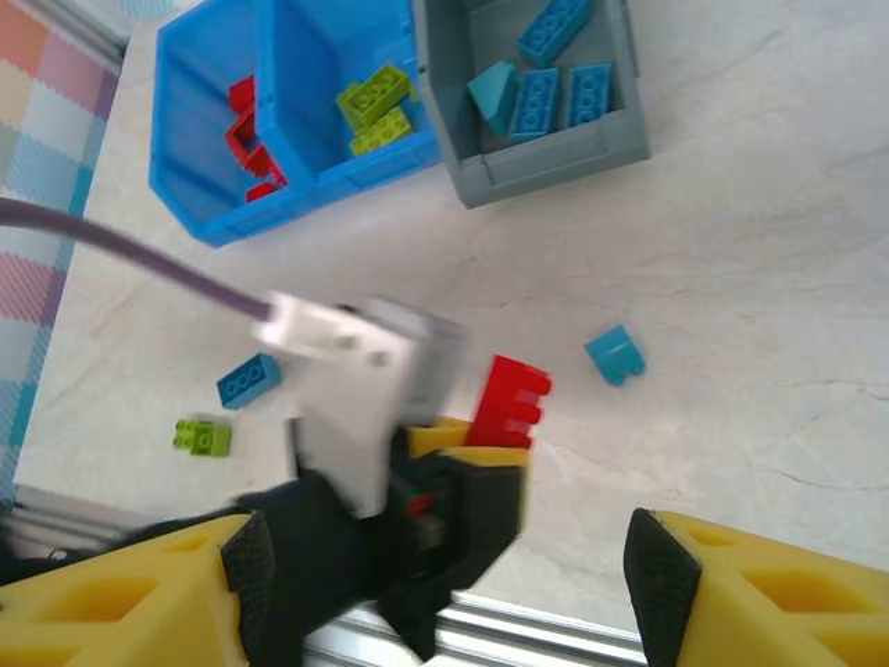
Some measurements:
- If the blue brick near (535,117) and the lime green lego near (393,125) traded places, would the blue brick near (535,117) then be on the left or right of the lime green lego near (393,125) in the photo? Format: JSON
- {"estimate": "left"}
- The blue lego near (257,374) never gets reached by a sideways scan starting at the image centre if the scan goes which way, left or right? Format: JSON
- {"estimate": "right"}
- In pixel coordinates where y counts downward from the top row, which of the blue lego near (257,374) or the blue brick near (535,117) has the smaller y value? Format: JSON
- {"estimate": "the blue brick"}
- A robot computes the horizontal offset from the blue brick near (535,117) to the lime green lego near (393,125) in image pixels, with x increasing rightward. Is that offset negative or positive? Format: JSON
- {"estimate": "negative"}
